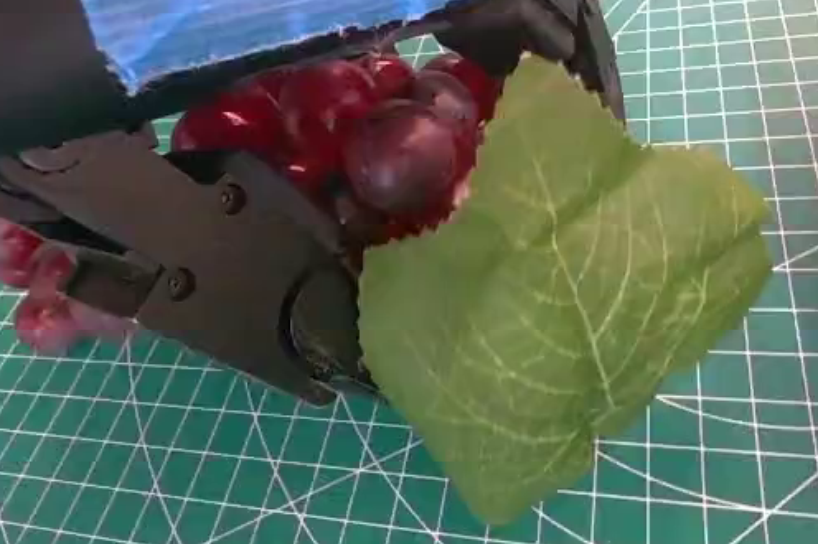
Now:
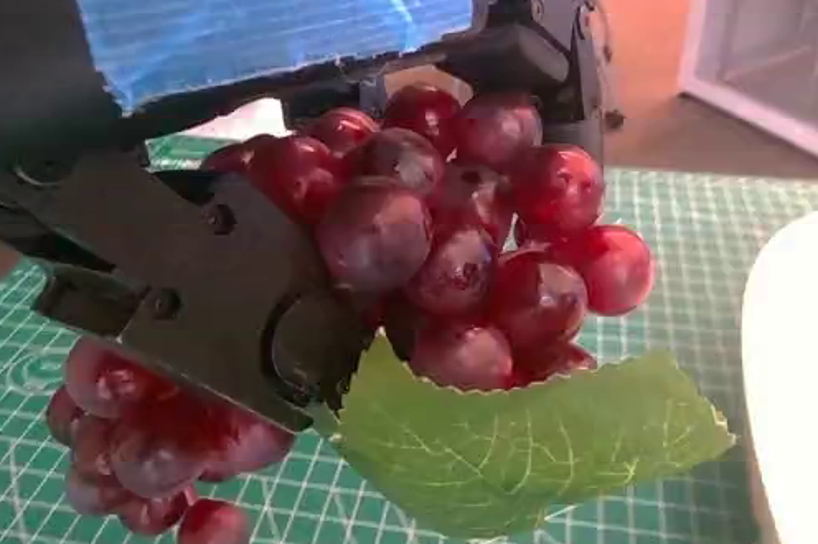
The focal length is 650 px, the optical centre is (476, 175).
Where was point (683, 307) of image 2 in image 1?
[814, 31]
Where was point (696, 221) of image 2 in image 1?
out of view
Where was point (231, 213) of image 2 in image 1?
on the gripper
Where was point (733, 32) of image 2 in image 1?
out of view
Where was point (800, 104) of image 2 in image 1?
out of view
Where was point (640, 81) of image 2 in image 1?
out of view
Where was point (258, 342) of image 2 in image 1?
on the gripper
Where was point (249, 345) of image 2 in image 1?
on the gripper
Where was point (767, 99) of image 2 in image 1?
out of view
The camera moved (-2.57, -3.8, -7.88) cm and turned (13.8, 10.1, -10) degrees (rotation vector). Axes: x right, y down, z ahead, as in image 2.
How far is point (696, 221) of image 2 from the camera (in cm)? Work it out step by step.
Match in image 1: out of view, so can't triangulate
Depth ≈ 33.6 cm
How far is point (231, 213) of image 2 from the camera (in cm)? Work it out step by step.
Match in image 1: it moves with the camera, so can't triangulate
Depth ≈ 8.0 cm
